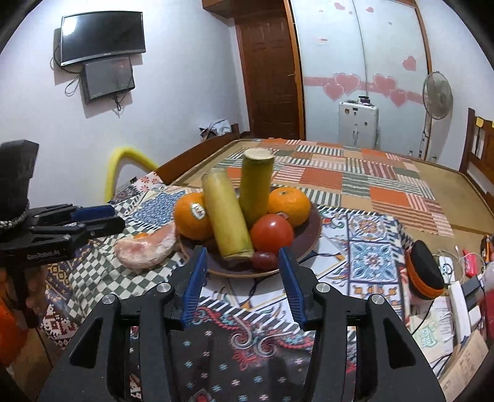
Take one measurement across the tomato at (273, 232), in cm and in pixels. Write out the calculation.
True span ≈ 4.5 cm
Edge pixels: (254, 247), (288, 222)
Span in the image = sqrt((288 - 254)^2 + (247 - 222)^2) = 42 px
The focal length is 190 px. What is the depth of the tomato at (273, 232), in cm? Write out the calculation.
Distance = focal length * true span / span in the image = 190 * 4.5 / 42 = 20.4 cm
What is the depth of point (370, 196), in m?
0.607
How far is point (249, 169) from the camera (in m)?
0.203
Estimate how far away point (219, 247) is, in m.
0.200
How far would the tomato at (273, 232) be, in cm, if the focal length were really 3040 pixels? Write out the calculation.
Distance = focal length * true span / span in the image = 3040 * 4.5 / 42 = 325.7 cm
